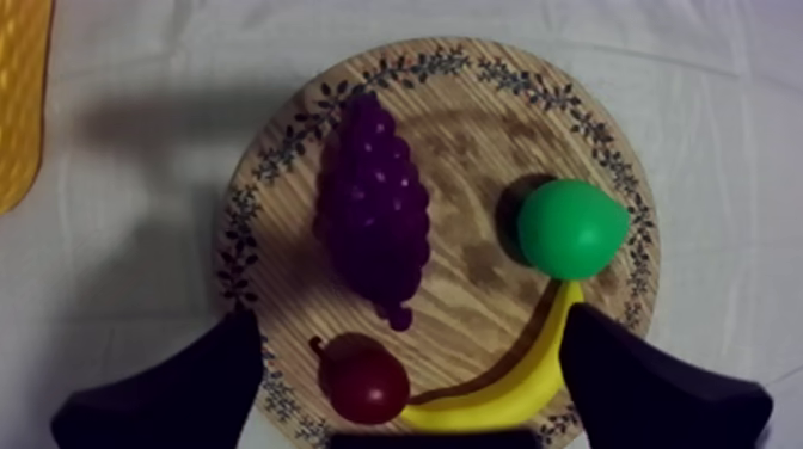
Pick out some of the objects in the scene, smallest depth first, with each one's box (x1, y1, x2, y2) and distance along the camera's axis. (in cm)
1. yellow plastic basket: [0, 0, 53, 214], 20.3 cm
2. purple toy grapes: [315, 93, 430, 331], 23.8 cm
3. red toy cherry: [309, 337, 410, 425], 25.6 cm
4. green toy fruit: [517, 179, 630, 279], 26.3 cm
5. yellow toy banana: [400, 282, 583, 432], 28.6 cm
6. round wooden board: [215, 38, 660, 448], 30.3 cm

